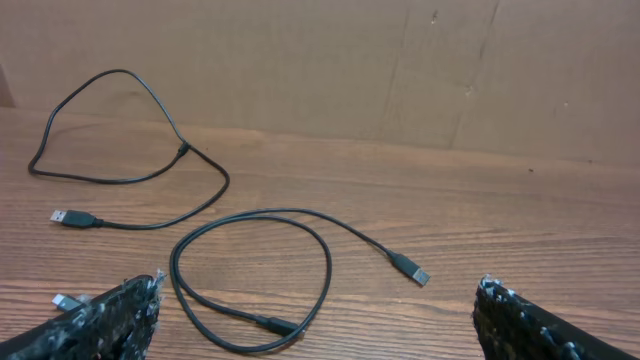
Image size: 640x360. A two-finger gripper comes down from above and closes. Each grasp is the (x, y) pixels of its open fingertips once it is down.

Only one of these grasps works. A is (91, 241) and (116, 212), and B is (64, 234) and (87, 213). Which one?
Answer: B

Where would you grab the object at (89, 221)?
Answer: [[60, 238], [90, 210]]

